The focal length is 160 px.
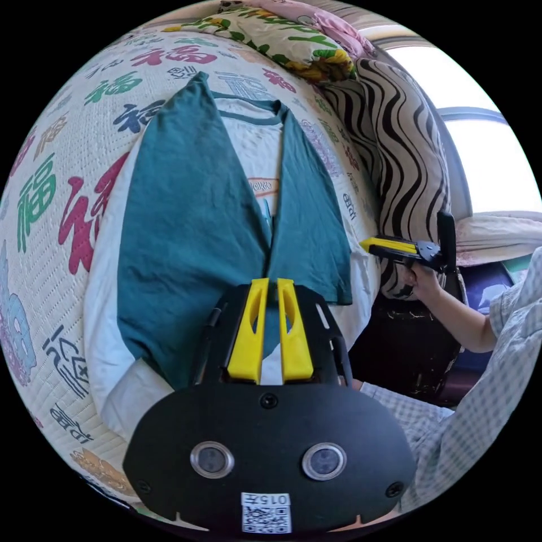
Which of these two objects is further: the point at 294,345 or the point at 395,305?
the point at 395,305

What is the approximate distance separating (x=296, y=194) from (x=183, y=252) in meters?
0.18

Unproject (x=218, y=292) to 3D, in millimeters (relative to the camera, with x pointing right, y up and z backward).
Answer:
(-54, -15, -146)

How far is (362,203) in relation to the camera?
40.8cm

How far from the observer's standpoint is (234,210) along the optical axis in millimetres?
156

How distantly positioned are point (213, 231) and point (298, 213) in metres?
0.13

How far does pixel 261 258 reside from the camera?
0.18 meters

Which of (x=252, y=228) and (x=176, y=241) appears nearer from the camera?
(x=176, y=241)

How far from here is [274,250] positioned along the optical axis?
0.18 metres

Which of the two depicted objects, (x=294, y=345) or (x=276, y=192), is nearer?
(x=294, y=345)

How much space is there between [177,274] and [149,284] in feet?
0.09

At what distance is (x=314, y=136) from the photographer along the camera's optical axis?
10.83 inches

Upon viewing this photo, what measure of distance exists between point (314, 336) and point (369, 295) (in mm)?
372

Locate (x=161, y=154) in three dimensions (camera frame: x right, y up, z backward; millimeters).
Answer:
(-109, 117, -101)

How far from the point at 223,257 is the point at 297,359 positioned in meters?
0.12

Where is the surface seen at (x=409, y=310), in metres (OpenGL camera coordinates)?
(0.500, -0.126, -0.455)

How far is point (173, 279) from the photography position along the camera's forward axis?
0.12 metres

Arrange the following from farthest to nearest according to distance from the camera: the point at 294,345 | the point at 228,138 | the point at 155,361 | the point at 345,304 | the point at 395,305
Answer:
the point at 395,305 → the point at 345,304 → the point at 228,138 → the point at 155,361 → the point at 294,345

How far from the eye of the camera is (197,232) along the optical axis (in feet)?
0.44

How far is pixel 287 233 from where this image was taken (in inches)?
7.84

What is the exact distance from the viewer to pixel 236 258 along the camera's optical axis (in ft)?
0.52

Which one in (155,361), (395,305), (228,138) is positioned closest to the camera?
(155,361)

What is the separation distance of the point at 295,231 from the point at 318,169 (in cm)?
15.6
